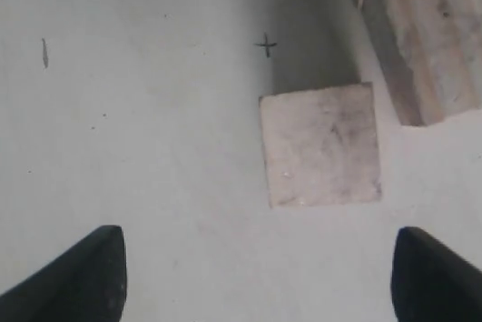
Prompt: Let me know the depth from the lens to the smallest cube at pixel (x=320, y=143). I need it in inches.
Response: Looks like 6.0 in.

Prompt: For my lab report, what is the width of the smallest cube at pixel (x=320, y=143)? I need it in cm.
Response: Roughly 3.8 cm.

